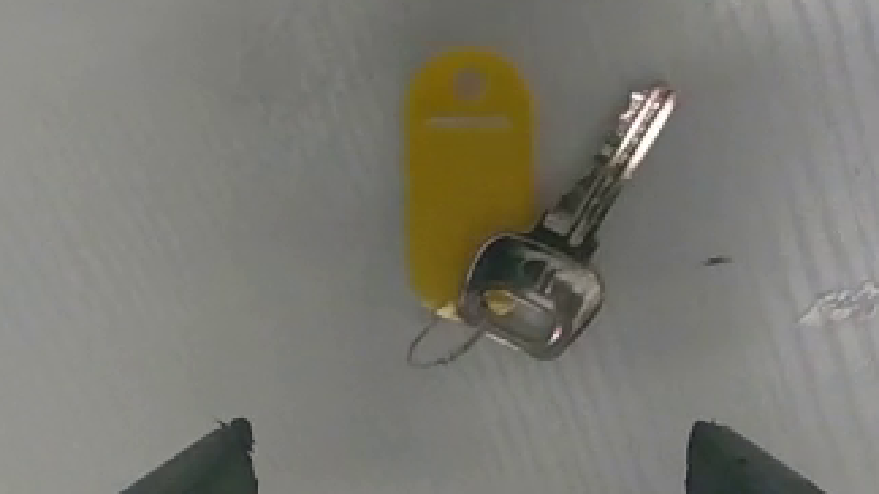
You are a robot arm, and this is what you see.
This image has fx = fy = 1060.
**Question:** Which sideways move, left or right, gets the gripper away from the silver key near (533, 291)?
Options: right | left
**Answer:** left

**Question:** Which vertical direction in the image is the yellow tag near (470, 109) from the silver key near (533, 291)? Answer up or down.
Options: down | up
**Answer:** up

